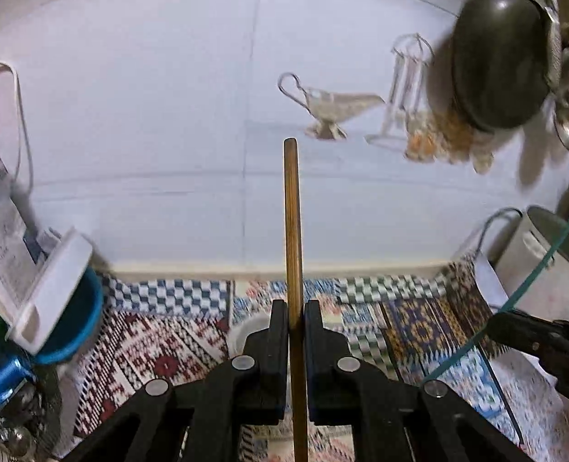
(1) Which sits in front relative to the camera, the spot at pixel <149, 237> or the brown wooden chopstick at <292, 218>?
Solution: The brown wooden chopstick at <292, 218>.
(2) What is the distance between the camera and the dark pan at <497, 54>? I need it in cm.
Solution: Approx. 19.8 centimeters.
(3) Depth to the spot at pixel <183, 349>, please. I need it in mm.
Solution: Approx. 342 millimeters.
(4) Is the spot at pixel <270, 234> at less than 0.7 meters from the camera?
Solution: Yes.
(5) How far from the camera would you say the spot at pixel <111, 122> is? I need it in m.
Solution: Approx. 0.276 meters.
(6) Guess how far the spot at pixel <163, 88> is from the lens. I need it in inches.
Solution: Approx. 10.5 inches.
